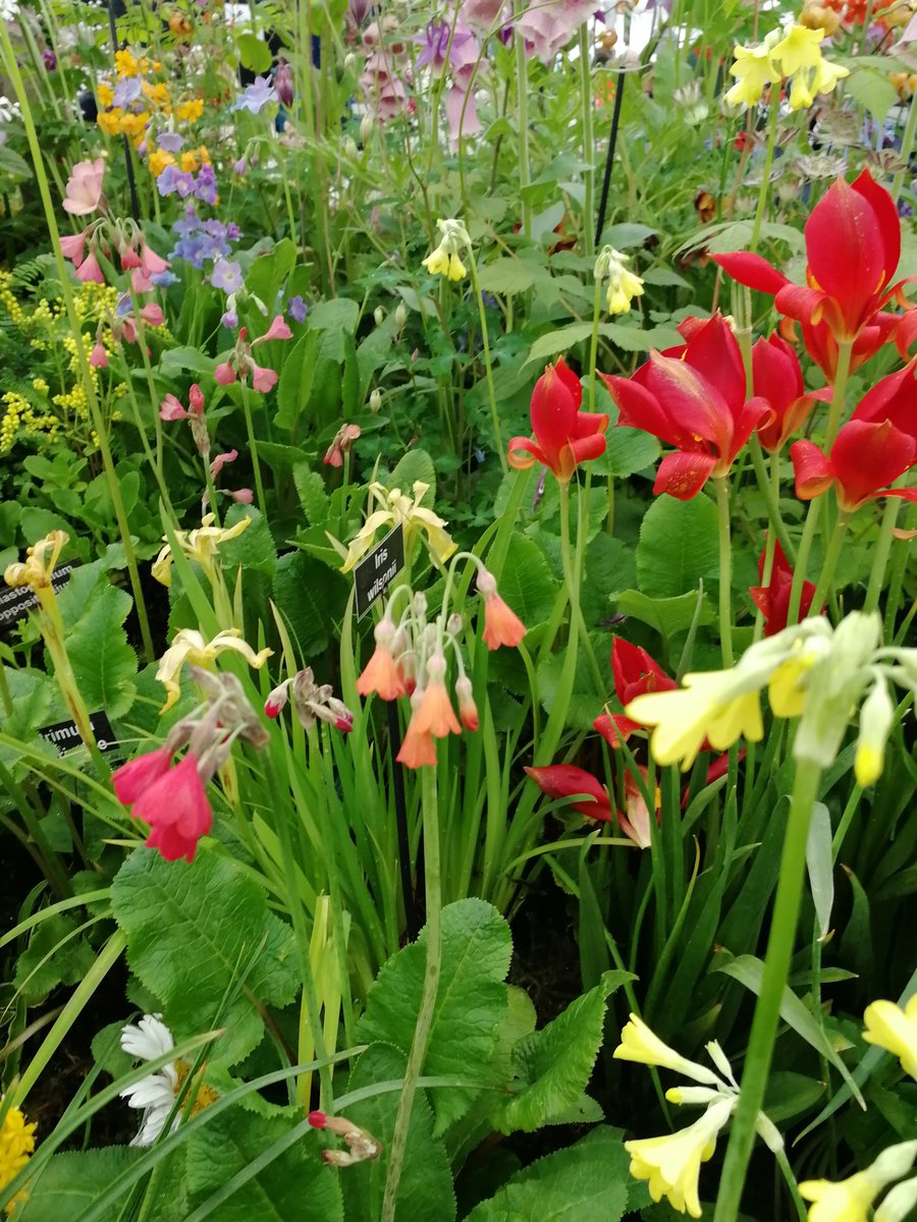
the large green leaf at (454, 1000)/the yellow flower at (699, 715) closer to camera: The yellow flower
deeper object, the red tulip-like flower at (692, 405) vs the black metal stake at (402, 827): The black metal stake
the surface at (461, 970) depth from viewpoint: 68.9 cm
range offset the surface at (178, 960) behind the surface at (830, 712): 31.1 cm
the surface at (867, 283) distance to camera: 61.7 cm
